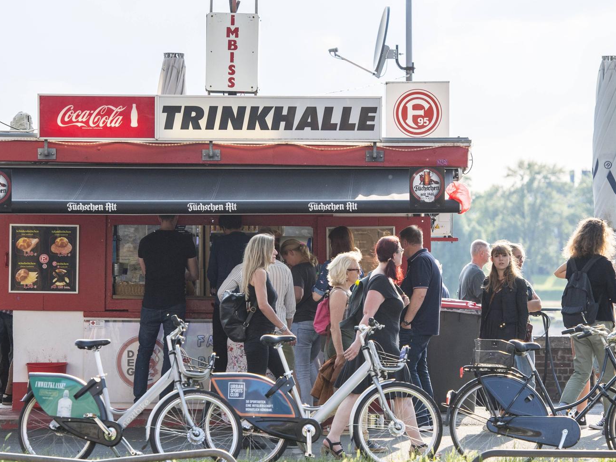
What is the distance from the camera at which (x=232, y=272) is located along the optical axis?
16.2 metres

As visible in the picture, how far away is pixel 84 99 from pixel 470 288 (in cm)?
496

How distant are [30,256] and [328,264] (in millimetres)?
3253

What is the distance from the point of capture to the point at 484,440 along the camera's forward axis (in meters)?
14.4

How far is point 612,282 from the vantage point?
16074mm

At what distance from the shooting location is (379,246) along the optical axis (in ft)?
47.4

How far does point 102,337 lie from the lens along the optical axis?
59.2 feet

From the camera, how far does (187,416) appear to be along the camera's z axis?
13534 millimetres

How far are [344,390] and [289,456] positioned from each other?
105cm

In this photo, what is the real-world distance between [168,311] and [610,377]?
472 centimetres

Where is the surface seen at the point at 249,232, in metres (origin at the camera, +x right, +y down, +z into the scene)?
(-0.59, 0.02, 18.75)

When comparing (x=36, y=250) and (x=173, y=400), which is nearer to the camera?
(x=173, y=400)

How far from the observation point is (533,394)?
13678 mm

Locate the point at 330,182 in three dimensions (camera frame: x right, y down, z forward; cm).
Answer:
(21, -46, 1786)

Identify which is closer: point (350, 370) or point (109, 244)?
point (350, 370)

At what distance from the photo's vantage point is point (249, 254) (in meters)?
15.1

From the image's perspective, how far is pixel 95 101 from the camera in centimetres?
1817

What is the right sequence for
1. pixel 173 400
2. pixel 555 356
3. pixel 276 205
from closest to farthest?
pixel 173 400, pixel 276 205, pixel 555 356

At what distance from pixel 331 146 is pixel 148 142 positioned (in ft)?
5.82

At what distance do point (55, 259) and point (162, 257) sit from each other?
1476mm

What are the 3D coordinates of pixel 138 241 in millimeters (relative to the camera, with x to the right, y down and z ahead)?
(-1694, 102, 18726)

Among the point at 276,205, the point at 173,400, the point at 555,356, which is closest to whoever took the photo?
the point at 173,400

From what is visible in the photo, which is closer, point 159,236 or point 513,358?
point 513,358
